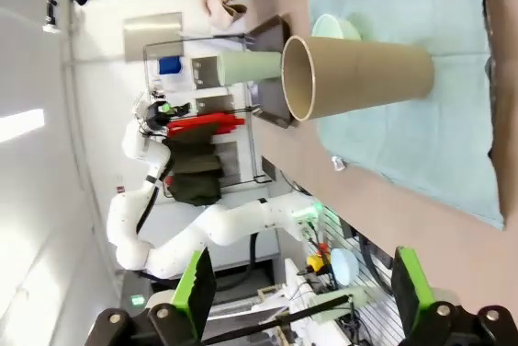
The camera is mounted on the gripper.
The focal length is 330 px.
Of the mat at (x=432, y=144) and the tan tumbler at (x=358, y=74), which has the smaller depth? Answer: Closer: the tan tumbler
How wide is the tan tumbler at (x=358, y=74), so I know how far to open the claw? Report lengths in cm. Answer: It measures about 7.6 cm.
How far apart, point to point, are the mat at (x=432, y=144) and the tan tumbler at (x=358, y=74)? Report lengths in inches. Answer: Best guess: 5.4 in.
